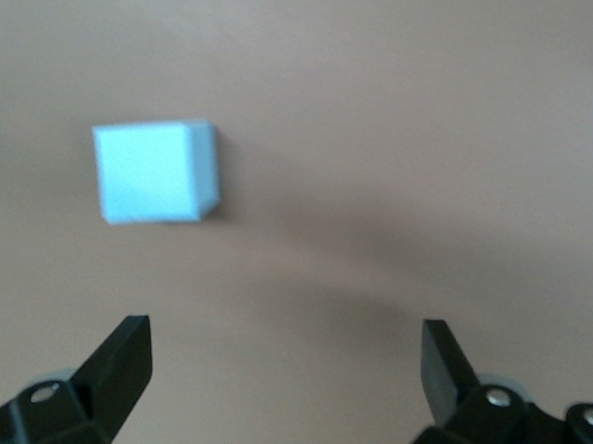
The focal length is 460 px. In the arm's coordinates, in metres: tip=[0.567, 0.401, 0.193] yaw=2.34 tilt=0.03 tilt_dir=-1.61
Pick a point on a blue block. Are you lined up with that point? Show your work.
Blue block: pixel (157, 167)
Spot straight below the gripper: (309, 213)
Gap right in the image ≈ -0.096 m
Gap up in the image ≈ 0.043 m
Image right, in the arm's axes = (cos(yaw), sin(yaw)) = (cos(2.34), sin(2.34)) = (-0.696, 0.718)
Image up, in the arm's axes = (-sin(yaw), cos(yaw)) = (-0.718, -0.696)
Move = gap right · image right + gap up · image up = -0.096 · (-0.696, 0.718) + 0.043 · (-0.718, -0.696) = (0.036, -0.099) m
New position = tip + move = (0.567, 0.401) + (0.036, -0.099) = (0.603, 0.302) m
Distance to move = √(0.036² + (-0.099)²) = 0.105 m
Lined up (within 0.02 m)? 0.105 ≥ 0.02, so no
